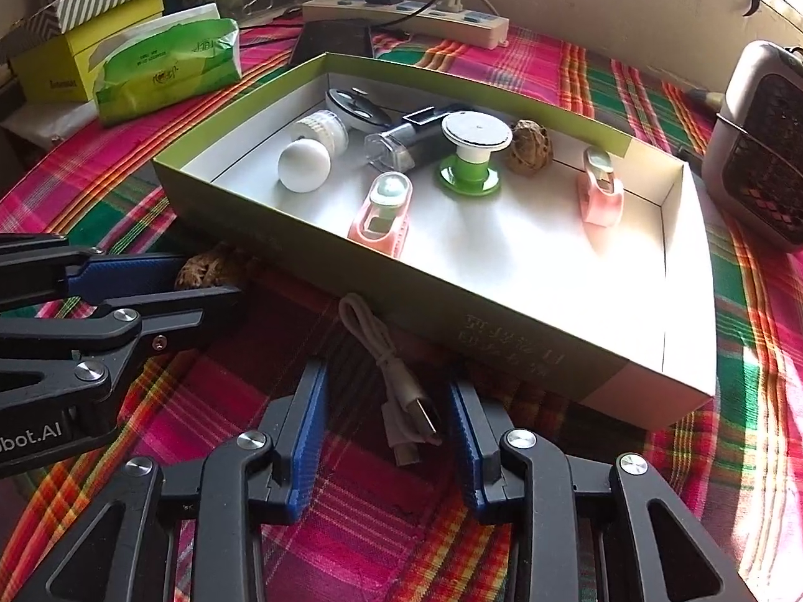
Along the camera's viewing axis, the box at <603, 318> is 0.140 m out.
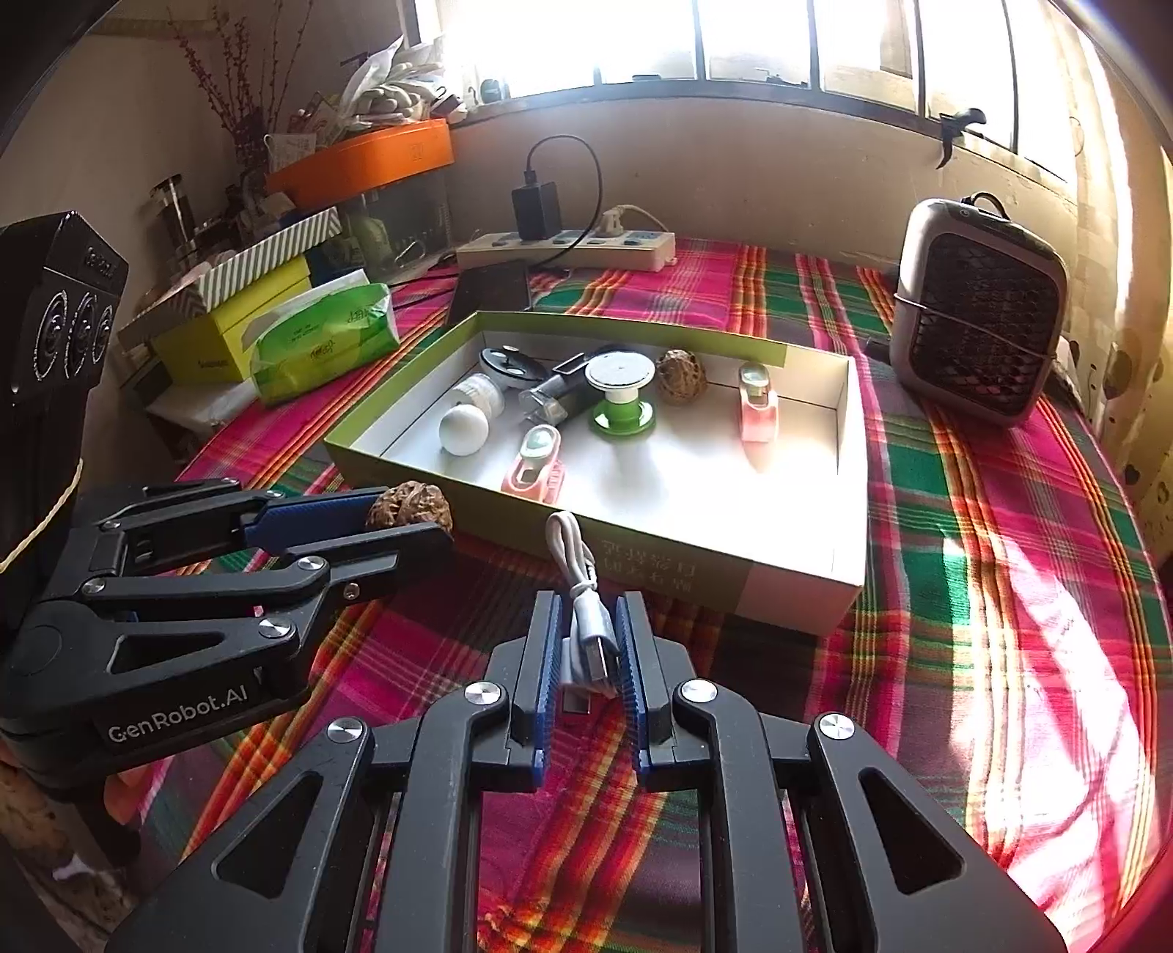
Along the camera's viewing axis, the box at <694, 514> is 0.190 m out.
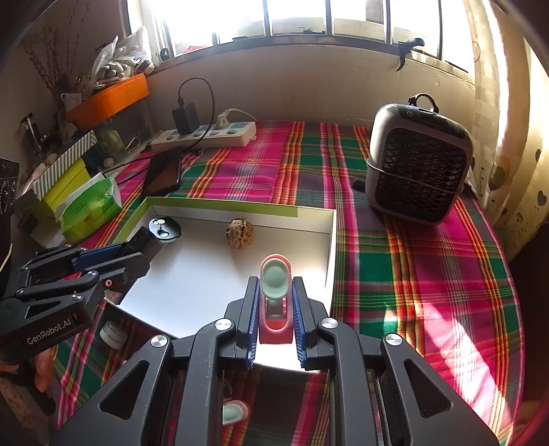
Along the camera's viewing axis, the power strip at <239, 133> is 0.367 m out.
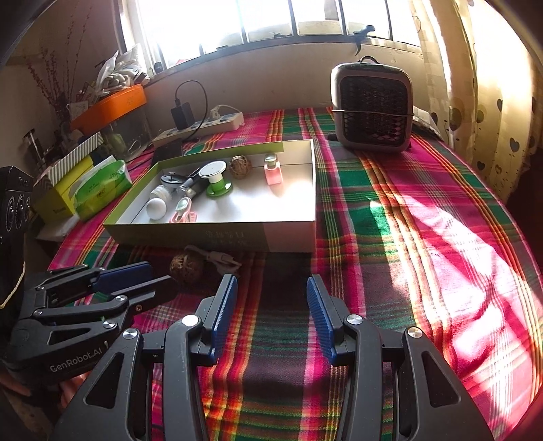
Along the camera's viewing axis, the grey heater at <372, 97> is 0.210 m out.
